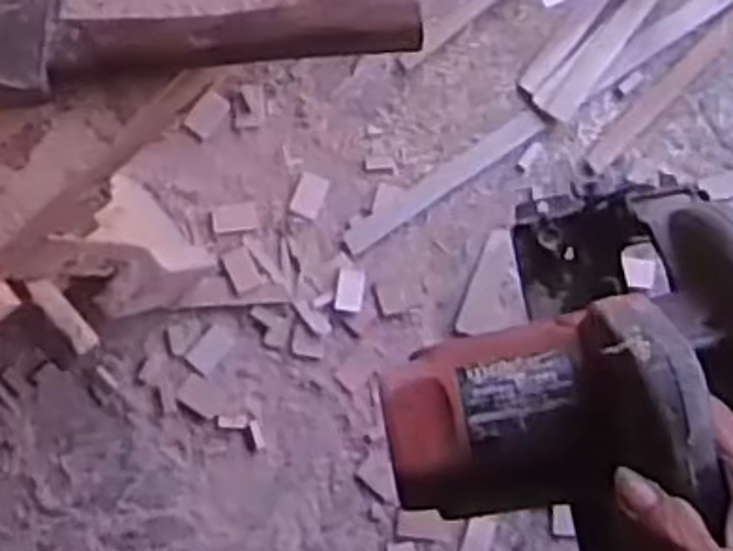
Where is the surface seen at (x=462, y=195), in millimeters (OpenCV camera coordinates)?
(119, -100, 1350)

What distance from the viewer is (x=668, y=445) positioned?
474mm

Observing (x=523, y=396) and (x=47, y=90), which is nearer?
(x=523, y=396)

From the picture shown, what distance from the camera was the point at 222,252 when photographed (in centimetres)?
133.4

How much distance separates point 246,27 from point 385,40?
0.275 feet

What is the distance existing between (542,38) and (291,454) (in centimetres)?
60.4

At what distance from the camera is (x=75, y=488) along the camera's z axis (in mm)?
1335

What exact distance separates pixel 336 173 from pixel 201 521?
1.486 ft

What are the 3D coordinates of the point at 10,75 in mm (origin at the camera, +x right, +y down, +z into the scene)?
(-209, -117, 637)

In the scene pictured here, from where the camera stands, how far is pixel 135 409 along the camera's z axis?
1.335 metres

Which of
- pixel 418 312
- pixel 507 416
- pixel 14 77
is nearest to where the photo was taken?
pixel 507 416

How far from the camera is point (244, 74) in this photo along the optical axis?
4.428ft

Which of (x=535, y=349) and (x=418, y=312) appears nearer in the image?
(x=535, y=349)

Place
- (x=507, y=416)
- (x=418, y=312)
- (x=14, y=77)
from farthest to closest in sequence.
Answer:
(x=418, y=312)
(x=14, y=77)
(x=507, y=416)

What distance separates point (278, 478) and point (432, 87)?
0.521 m

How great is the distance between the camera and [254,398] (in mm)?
1344

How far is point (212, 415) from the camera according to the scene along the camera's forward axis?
1.338 metres

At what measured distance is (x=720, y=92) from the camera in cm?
136.0

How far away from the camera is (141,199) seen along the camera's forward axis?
128.6 cm

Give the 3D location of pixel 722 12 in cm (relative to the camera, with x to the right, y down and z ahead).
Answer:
(45.3, -33.5, 135.2)

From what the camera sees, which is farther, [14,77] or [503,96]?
[503,96]

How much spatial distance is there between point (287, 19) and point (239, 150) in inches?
28.23

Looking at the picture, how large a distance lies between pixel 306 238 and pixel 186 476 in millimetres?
321
